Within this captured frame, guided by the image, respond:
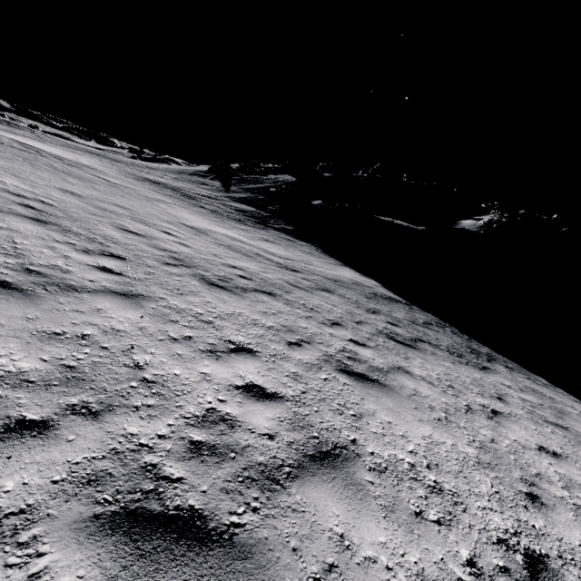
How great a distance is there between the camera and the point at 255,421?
3301mm

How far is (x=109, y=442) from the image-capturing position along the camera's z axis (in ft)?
7.88

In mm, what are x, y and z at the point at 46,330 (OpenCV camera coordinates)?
(-2842, 471, 3387)

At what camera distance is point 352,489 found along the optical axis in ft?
9.57

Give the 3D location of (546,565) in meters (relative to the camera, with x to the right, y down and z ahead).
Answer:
(2.59, 2.79, 2.95)

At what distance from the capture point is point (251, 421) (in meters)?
3.27

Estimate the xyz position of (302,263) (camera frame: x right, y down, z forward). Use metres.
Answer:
(0.69, -1.50, 16.30)

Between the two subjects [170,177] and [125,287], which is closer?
[125,287]

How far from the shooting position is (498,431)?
5574 mm

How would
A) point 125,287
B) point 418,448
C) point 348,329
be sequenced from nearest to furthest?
point 418,448 < point 125,287 < point 348,329

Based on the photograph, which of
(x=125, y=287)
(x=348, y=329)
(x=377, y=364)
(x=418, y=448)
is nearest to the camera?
(x=418, y=448)

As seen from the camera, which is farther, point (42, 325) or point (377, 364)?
point (377, 364)

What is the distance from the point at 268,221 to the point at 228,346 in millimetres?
21761

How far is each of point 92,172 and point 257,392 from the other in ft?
71.2

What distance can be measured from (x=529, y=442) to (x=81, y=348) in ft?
25.4

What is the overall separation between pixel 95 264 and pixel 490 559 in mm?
7225

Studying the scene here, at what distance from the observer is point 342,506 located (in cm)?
269

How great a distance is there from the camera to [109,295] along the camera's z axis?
480 centimetres

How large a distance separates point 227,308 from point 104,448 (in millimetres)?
4067

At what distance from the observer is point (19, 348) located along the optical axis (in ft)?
9.79

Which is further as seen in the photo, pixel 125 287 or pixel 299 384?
pixel 125 287

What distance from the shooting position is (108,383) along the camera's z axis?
3.00 metres

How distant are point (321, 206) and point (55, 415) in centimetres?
2947
